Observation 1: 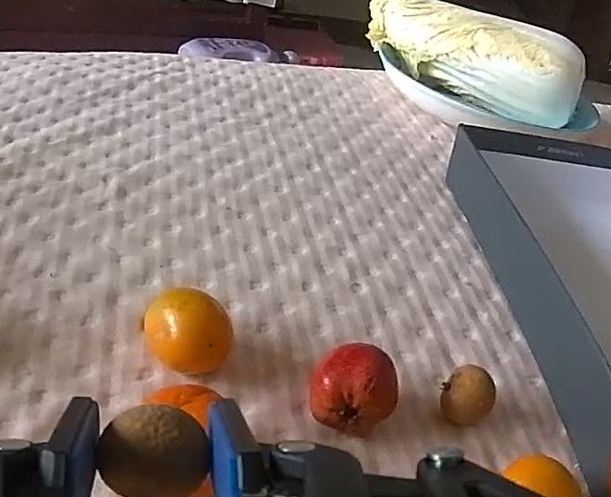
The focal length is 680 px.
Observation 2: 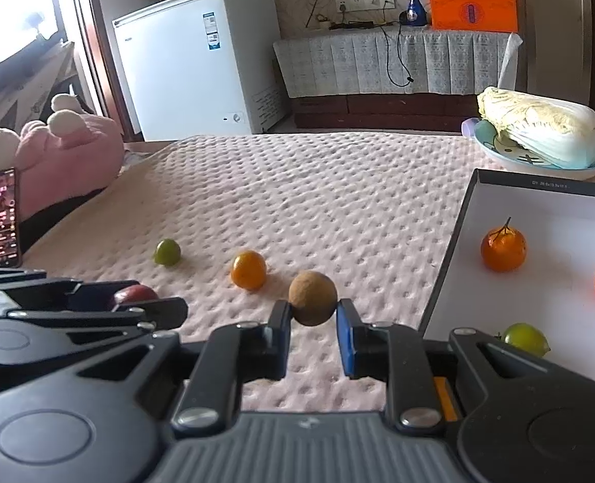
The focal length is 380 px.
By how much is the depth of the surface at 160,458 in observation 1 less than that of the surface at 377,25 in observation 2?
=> 1587 mm
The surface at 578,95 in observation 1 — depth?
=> 547 mm
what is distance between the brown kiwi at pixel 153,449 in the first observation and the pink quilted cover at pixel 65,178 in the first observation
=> 276 mm
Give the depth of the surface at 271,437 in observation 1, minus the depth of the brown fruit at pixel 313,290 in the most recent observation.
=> 105 mm
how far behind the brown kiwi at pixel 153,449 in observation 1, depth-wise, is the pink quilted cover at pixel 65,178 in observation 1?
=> 240 mm
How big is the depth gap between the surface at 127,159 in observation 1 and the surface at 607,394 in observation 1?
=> 153 mm
